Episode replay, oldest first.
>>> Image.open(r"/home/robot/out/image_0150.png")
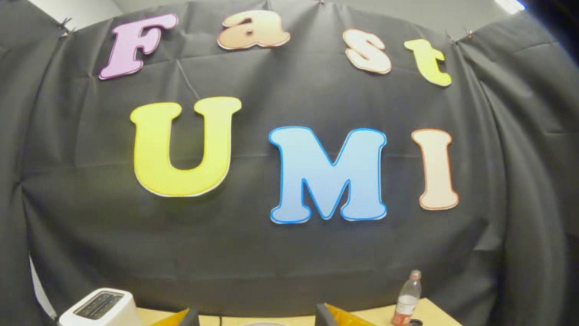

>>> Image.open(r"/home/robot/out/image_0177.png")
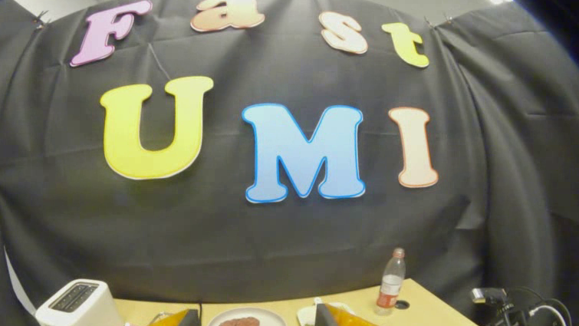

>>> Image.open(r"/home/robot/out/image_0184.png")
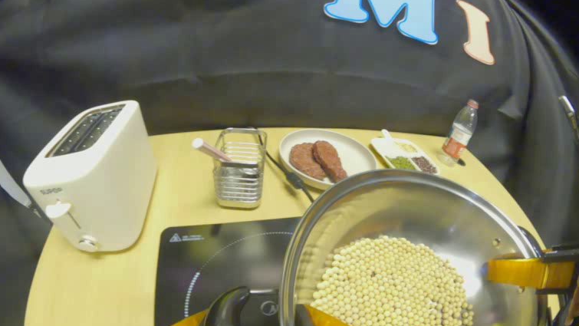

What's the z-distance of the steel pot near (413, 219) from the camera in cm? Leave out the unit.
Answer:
23.4
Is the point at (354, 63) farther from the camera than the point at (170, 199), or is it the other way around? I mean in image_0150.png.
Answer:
point at (354, 63)
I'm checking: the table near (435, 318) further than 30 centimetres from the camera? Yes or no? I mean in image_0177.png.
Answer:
yes
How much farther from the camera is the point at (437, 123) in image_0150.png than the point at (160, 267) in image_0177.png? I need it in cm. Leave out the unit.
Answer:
22.5
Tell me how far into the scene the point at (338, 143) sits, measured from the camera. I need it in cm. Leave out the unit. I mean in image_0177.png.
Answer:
72.0
